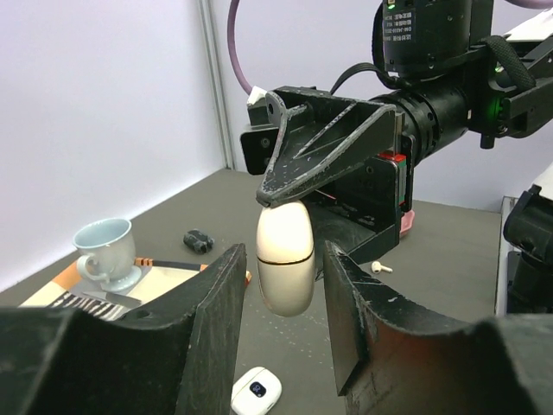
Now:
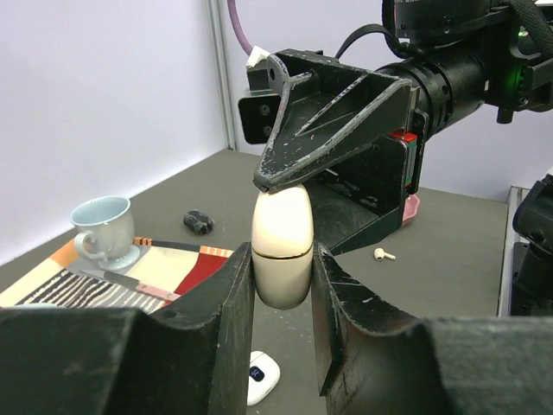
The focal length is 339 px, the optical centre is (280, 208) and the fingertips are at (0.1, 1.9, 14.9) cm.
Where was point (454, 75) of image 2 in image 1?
[439, 105]
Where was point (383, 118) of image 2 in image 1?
[372, 139]
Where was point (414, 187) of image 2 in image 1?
[407, 204]
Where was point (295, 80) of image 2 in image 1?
[292, 112]
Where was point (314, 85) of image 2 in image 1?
[310, 115]
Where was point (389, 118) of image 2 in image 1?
[377, 140]
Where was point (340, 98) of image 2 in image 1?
[332, 125]
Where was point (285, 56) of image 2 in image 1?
[282, 92]
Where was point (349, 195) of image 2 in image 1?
[347, 216]
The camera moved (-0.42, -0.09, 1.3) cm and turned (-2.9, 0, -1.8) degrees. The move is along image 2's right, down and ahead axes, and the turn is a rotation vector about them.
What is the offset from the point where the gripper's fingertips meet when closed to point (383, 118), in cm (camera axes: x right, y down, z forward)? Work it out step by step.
Same point in image 1: (372, 139)
Lens distortion: small
With the camera's turn undone = (372, 139) rotated by (2.9, 0, 1.8) degrees = (375, 124)
Parallax in x = 375 - 383 = -8 px, too small to triangulate
Estimated depth ≈ 14.7 cm
Right of the camera = (x - centre x) · depth / focal length = (383 - 280) · 14.7 / 339 = 4.5 cm
Down from the camera = (y - centre y) · depth / focal length = (118 - 208) · 14.7 / 339 = -3.9 cm
Offset = (right, down, depth) - fingertips = (4.5, -3.9, 14.7) - (0.1, 1.9, 14.9) = (4.4, -5.8, -0.2) cm
Would closing now pinch that exact spot? no
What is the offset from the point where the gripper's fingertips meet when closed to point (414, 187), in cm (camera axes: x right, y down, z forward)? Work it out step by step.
Same point in image 1: (407, 204)
Lens distortion: small
With the camera's turn undone = (407, 204) rotated by (2.9, 0, 1.8) degrees = (408, 191)
Parallax in x = 408 - 414 = -6 px, too small to triangulate
Estimated depth ≈ 19.1 cm
Right of the camera = (x - centre x) · depth / focal length = (414 - 280) · 19.1 / 339 = 7.5 cm
Down from the camera = (y - centre y) · depth / focal length = (187 - 208) · 19.1 / 339 = -1.2 cm
Offset = (right, down, depth) - fingertips = (7.5, -1.2, 19.1) - (0.1, 1.9, 14.9) = (7.4, -3.1, 4.2) cm
Would closing now pinch that exact spot? no
